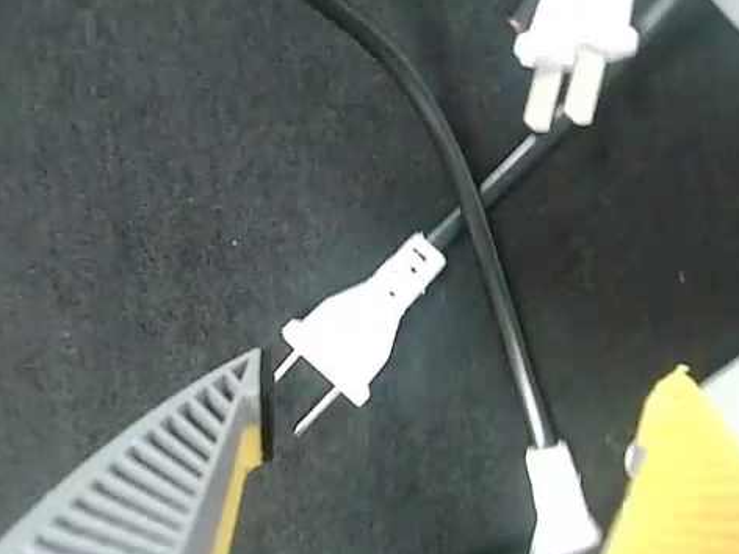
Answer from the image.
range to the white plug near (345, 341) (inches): 6.2
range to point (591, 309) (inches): 6.7
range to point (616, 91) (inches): 6.4
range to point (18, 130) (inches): 6.3
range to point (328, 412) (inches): 6.8
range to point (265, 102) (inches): 6.3
